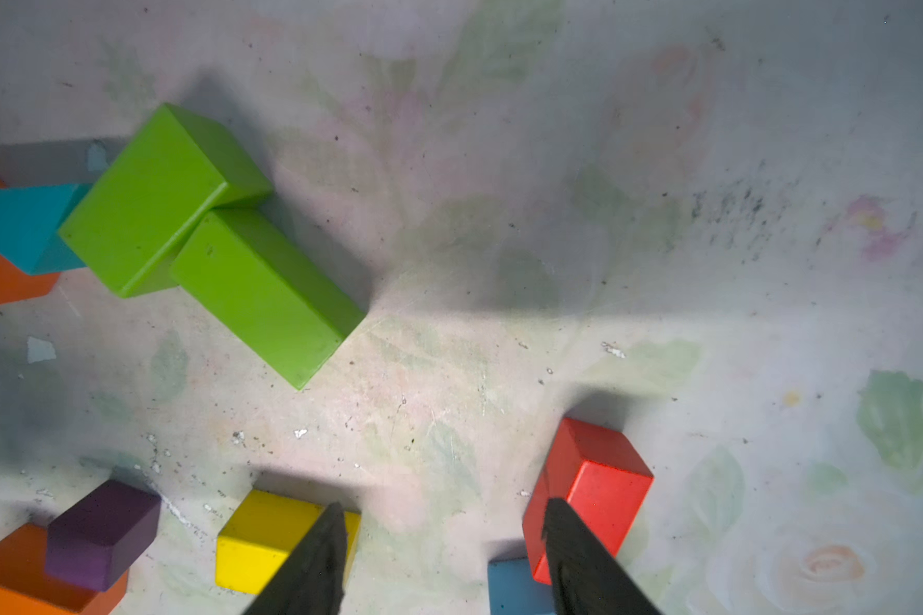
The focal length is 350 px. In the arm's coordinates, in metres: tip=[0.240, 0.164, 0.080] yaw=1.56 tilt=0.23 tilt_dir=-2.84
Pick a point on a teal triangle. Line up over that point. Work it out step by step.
Teal triangle: at (23, 242)
Spot straight below the gripper: (447, 389)
Gap right in the image ≈ -0.150 m
Gap up in the image ≈ 0.062 m
Image right, in the arm's axes = (cos(yaw), sin(yaw)) = (cos(1.56), sin(1.56)) = (0.011, 1.000)
Image up, in the arm's axes = (-sin(yaw), cos(yaw)) = (-1.000, 0.011)
Move = gap right × image right + gap up × image up = -0.150 × (0.011, 1.000) + 0.062 × (-1.000, 0.011) = (-0.064, -0.149) m
Target = tip + move = (0.240, 0.164) + (-0.064, -0.149) = (0.176, 0.015) m
Distance to move = √((-0.064)² + (-0.149)²) = 0.162 m
Lined up before the move (within 0.02 m)? 0.162 ≥ 0.02, so no
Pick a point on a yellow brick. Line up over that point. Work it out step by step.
Yellow brick: at (269, 525)
Spot straight below the gripper: (447, 389)
Gap right in the image ≈ -0.082 m
Gap up in the image ≈ -0.061 m
Image right, in the arm's axes = (cos(yaw), sin(yaw)) = (cos(1.56), sin(1.56)) = (0.011, 1.000)
Image up, in the arm's axes = (-sin(yaw), cos(yaw)) = (-1.000, 0.011)
Move = gap right × image right + gap up × image up = -0.082 × (0.011, 1.000) + (-0.061) × (-1.000, 0.011) = (0.060, -0.083) m
Target = tip + move = (0.240, 0.164) + (0.060, -0.083) = (0.300, 0.081) m
Distance to move = √(0.060² + (-0.083)²) = 0.102 m
Lined up before the move (within 0.02 m)? 0.102 ≥ 0.02, so no
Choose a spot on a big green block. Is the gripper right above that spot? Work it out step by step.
Big green block: at (182, 170)
Spot straight below the gripper: (447, 389)
Gap right in the image ≈ -0.087 m
Gap up in the image ≈ 0.084 m
Image right, in the arm's axes = (cos(yaw), sin(yaw)) = (cos(1.56), sin(1.56)) = (0.011, 1.000)
Image up, in the arm's axes = (-sin(yaw), cos(yaw)) = (-1.000, 0.011)
Move = gap right × image right + gap up × image up = -0.087 × (0.011, 1.000) + 0.084 × (-1.000, 0.011) = (-0.085, -0.086) m
Target = tip + move = (0.240, 0.164) + (-0.085, -0.086) = (0.155, 0.078) m
Distance to move = √((-0.085)² + (-0.086)²) = 0.121 m
Lined up (within 0.02 m)? 0.121 ≥ 0.02, so no
